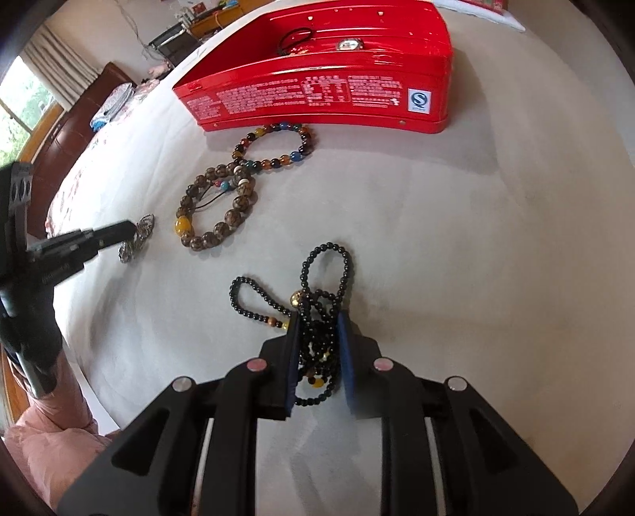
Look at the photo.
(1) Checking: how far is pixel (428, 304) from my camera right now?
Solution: Around 11.8 centimeters.
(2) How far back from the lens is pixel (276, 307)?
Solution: The depth is 13.4 centimeters.
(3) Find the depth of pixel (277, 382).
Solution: It's about 7.4 centimeters away.
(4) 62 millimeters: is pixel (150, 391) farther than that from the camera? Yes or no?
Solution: yes
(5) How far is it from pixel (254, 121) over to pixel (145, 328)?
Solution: Straight line: 20.5 centimeters.
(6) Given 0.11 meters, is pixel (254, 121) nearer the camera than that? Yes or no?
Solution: no
